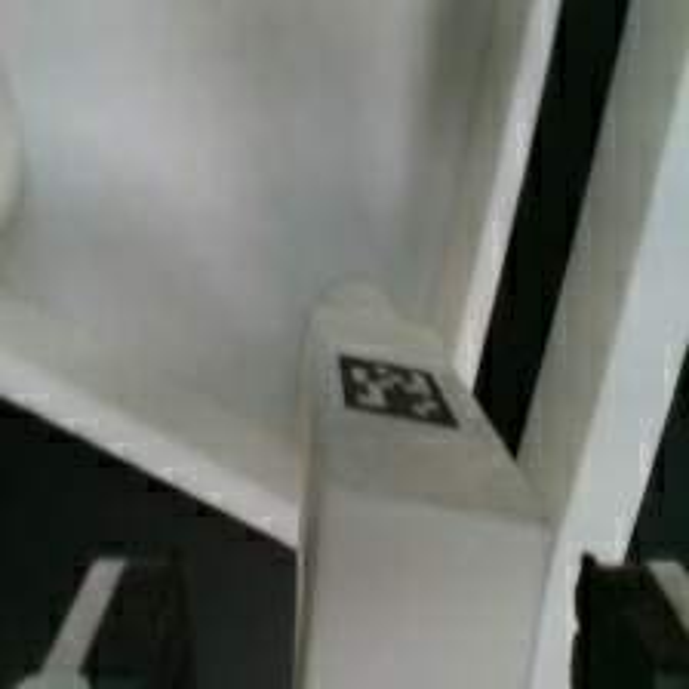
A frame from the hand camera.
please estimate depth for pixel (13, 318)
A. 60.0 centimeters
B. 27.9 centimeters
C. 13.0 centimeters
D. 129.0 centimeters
C
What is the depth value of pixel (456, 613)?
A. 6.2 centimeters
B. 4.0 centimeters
A
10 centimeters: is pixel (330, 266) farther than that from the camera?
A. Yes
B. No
A
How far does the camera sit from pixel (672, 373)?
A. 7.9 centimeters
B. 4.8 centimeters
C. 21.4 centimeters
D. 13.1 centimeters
D
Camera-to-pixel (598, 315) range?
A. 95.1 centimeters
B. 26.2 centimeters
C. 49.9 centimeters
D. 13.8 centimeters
D
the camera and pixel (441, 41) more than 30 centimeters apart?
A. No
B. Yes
A
